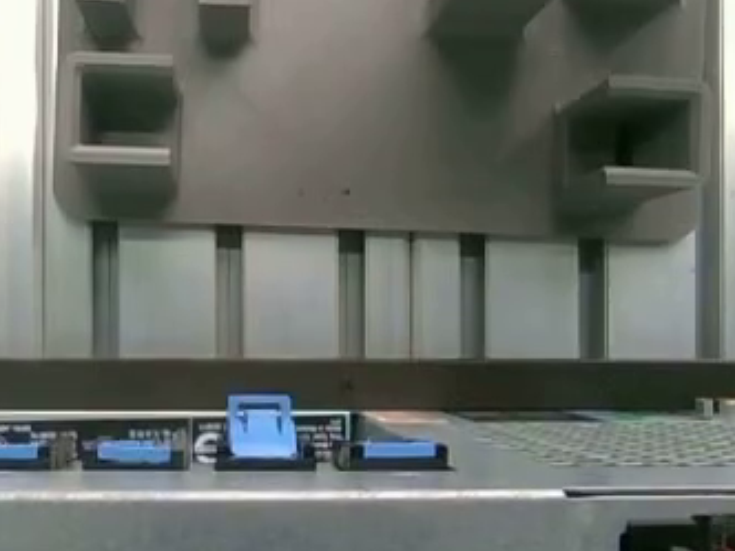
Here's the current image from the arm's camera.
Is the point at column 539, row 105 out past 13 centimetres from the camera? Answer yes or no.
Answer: yes
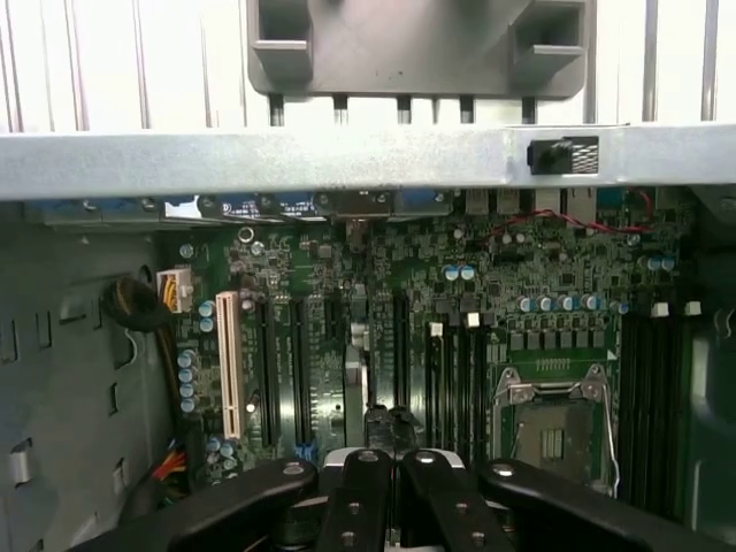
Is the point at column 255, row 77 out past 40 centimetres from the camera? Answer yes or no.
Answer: no
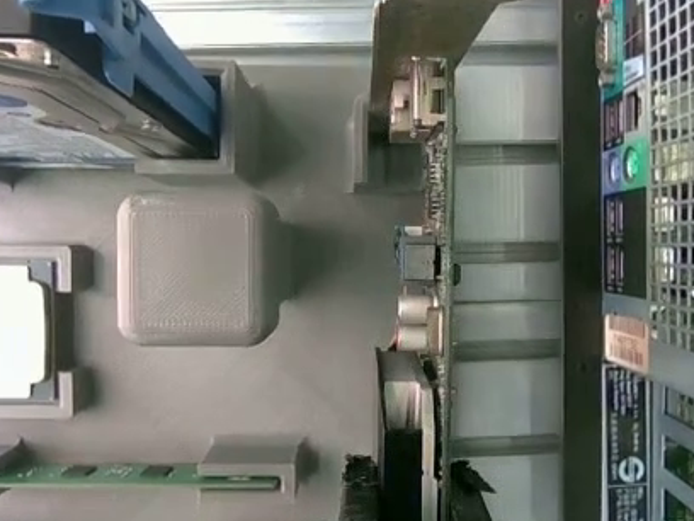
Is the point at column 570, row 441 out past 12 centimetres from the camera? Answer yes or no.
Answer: yes
